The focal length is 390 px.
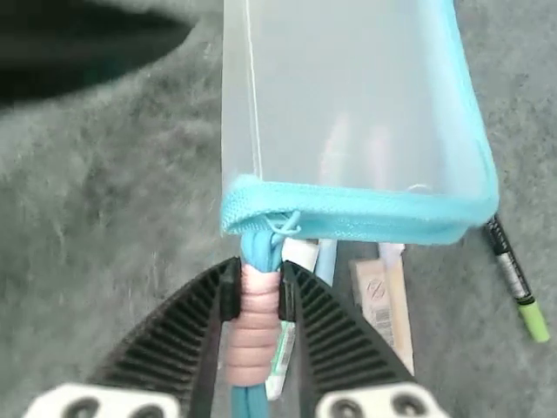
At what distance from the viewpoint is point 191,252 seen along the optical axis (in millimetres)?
215

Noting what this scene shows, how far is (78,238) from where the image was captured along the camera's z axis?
0.678 ft

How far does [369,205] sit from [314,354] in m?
0.06

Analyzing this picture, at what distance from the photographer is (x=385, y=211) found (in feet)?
0.44

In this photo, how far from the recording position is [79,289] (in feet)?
0.68

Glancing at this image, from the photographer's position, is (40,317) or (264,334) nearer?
(264,334)

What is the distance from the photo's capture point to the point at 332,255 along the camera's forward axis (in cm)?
22.1

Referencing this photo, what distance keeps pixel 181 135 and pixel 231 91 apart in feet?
0.12

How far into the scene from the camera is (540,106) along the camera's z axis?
25.6 cm

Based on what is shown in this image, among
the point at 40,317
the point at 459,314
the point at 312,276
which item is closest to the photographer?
the point at 312,276

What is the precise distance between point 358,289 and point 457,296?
6.5 cm

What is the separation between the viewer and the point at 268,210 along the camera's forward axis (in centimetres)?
12.2

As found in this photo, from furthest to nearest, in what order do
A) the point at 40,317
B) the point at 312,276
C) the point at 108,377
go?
the point at 40,317 > the point at 312,276 > the point at 108,377

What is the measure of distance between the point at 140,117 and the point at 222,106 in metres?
0.04

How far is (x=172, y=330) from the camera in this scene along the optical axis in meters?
0.10

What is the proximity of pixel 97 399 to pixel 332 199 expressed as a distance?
83 millimetres

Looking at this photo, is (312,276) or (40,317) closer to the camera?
(312,276)

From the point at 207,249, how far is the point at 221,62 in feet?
0.35

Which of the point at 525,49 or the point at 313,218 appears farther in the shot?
the point at 525,49

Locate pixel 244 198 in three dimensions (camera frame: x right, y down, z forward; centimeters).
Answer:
(-1.3, -0.3, 12.3)

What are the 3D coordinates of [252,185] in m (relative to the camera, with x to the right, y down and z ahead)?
(-0.011, -0.007, 0.124)

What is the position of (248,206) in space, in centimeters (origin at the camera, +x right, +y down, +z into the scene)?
(-1.2, -0.1, 12.2)

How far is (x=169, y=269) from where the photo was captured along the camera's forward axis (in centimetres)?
21.3
